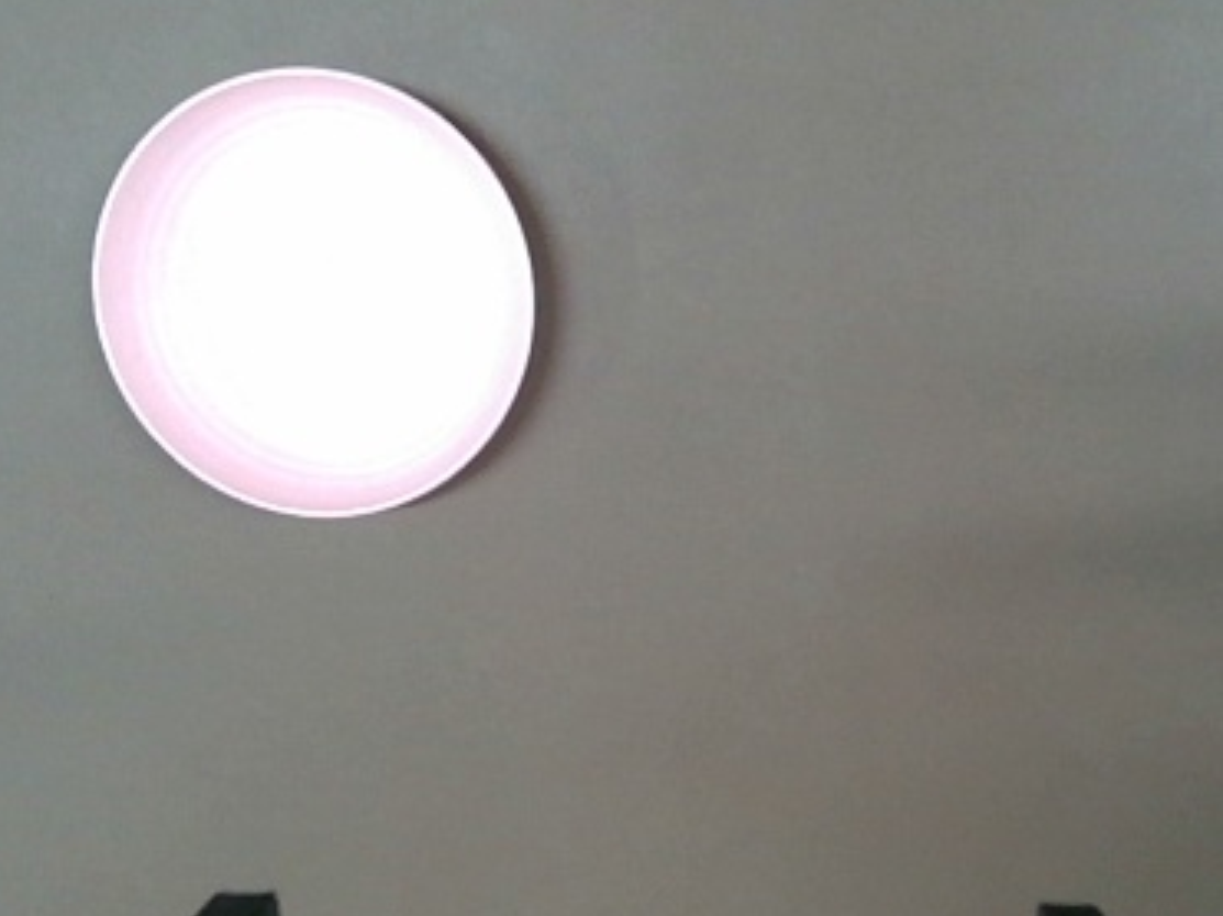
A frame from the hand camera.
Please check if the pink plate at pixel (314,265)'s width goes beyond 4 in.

Yes.

